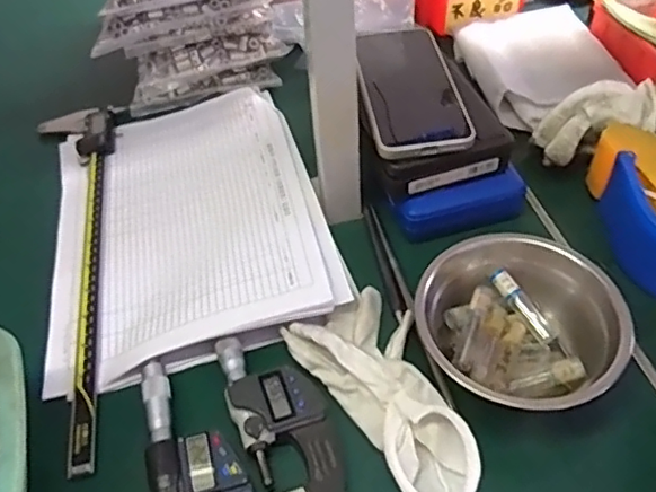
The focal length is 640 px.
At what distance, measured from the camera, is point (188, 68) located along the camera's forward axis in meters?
0.626

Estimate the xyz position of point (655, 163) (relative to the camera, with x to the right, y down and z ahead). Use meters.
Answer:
(0.247, -0.065, 0.484)

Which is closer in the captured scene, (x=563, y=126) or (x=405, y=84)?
(x=563, y=126)

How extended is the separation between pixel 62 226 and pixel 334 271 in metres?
0.251

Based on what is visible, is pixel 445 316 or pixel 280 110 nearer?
pixel 445 316

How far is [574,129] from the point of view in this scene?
53.7 centimetres

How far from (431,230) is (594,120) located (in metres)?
0.170

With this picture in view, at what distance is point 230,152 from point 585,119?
314mm

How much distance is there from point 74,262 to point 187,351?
0.456 ft

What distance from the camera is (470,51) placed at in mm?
651

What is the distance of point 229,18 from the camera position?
61.1cm

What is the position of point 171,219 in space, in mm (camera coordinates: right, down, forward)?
(-135, -26, 553)

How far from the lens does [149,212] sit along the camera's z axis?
562 mm

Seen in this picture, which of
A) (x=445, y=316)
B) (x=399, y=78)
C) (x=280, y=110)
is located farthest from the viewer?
(x=399, y=78)

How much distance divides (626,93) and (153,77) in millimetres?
434

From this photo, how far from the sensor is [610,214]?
524 millimetres

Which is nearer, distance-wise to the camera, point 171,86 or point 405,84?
point 171,86

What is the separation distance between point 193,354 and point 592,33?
52.1 centimetres

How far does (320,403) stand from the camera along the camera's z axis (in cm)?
41.6

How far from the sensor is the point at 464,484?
389 millimetres

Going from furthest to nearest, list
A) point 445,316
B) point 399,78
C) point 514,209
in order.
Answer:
point 399,78 > point 514,209 > point 445,316

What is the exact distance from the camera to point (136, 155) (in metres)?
0.617

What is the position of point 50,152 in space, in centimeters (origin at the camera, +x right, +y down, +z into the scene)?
(-28.3, -9.8, 64.4)
